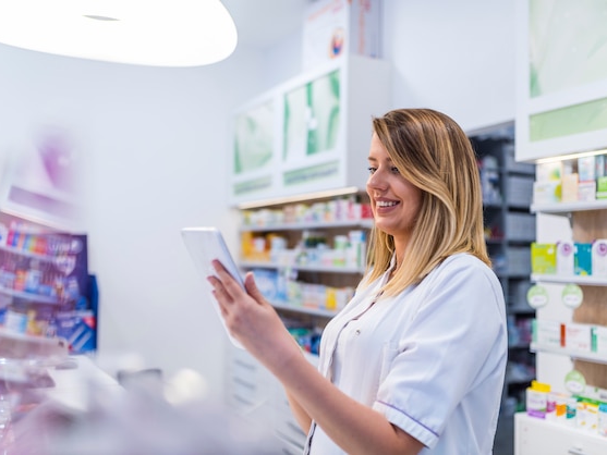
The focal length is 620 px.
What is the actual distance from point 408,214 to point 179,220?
17.3ft

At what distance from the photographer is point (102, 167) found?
5.98 meters

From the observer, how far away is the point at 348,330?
135cm

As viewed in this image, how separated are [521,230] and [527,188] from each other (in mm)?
440

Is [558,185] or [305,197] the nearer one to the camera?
[558,185]

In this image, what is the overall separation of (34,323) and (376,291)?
460cm

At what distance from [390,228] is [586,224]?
217cm

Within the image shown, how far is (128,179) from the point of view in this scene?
610cm

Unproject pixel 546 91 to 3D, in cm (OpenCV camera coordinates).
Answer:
(118, -66, 299)

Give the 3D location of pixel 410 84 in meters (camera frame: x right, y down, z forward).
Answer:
(0.82, -1.10, 4.74)

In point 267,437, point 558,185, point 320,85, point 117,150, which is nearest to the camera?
point 267,437

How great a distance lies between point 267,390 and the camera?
5.11 m

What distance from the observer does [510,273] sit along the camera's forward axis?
5396mm

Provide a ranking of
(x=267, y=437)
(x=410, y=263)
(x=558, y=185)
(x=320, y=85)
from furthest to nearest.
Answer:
(x=320, y=85)
(x=558, y=185)
(x=410, y=263)
(x=267, y=437)

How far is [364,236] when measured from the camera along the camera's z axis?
4771 mm

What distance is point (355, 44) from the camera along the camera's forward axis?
4.96m

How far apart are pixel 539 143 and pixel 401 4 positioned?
236 cm

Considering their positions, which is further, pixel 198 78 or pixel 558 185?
pixel 198 78

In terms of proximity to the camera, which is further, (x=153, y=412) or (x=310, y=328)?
(x=310, y=328)

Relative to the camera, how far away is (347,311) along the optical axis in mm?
1495

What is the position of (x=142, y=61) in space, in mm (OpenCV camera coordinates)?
(-276, -285, 1074)

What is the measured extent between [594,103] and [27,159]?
4.36 meters

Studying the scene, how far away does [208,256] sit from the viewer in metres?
1.00
